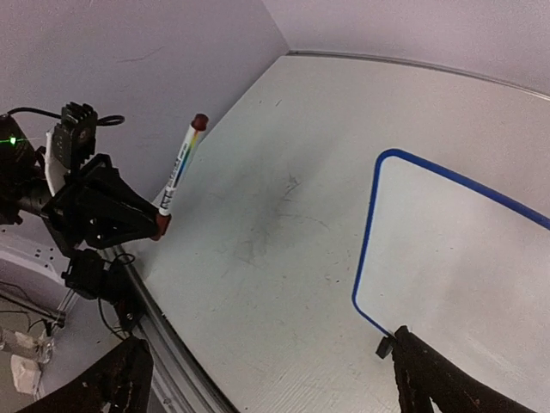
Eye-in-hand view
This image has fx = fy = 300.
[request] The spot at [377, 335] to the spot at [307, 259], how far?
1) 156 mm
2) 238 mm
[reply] 1
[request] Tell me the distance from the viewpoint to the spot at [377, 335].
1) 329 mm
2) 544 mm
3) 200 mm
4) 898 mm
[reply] 1
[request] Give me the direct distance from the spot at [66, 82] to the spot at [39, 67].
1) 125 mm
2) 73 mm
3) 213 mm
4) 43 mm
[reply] 2
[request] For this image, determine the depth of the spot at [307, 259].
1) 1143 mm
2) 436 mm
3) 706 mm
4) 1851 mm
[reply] 2
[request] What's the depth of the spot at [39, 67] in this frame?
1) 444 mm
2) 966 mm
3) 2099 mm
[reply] 1
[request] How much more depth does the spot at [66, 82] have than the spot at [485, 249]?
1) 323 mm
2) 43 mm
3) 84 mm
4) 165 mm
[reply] 1
